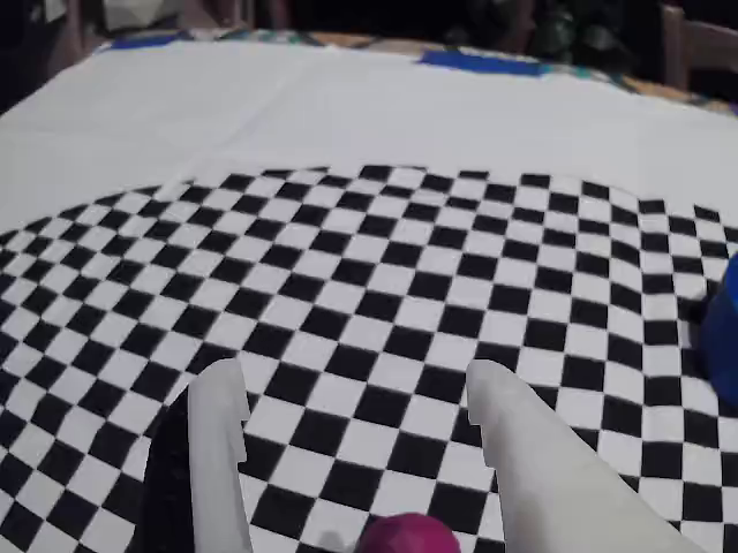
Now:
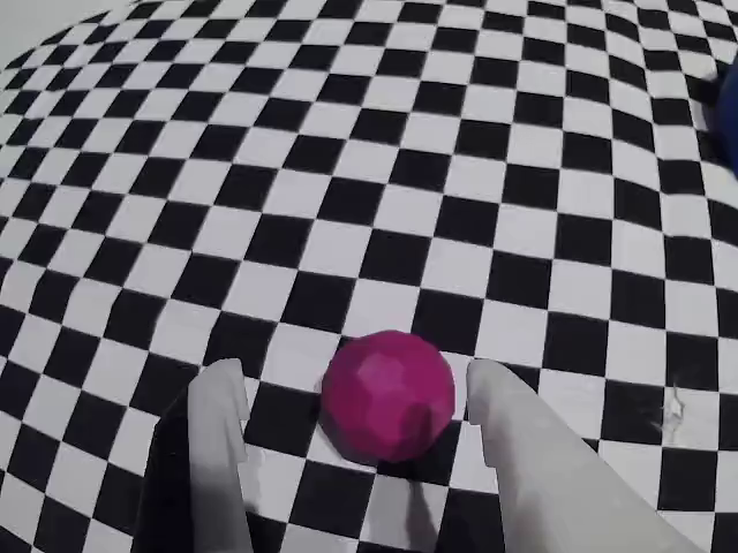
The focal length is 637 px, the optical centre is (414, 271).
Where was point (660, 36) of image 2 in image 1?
[659, 259]
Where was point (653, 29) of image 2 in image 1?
[653, 253]
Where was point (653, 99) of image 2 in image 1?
[646, 322]
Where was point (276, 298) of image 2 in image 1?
[315, 480]
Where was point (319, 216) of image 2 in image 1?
[354, 417]
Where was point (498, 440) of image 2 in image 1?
on the gripper
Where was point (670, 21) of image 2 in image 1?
[670, 243]
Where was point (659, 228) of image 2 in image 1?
[639, 437]
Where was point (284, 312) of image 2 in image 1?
[321, 492]
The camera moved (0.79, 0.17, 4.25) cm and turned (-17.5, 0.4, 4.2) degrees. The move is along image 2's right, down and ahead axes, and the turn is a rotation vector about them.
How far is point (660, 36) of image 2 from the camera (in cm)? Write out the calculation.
Match in image 1: (659, 259)
Lens distortion: too large to triangulate
Estimated depth: about 28.3 cm
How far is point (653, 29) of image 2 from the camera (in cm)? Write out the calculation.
Match in image 1: (653, 253)
Lens distortion: too large to triangulate
Estimated depth: about 28.7 cm
